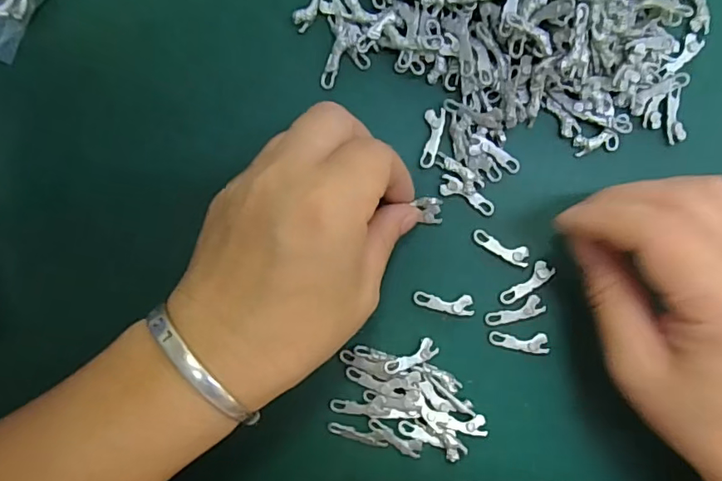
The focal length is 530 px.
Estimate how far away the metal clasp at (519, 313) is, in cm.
25.2
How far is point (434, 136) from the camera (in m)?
0.246
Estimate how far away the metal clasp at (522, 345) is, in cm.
25.3
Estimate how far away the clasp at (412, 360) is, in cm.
24.8
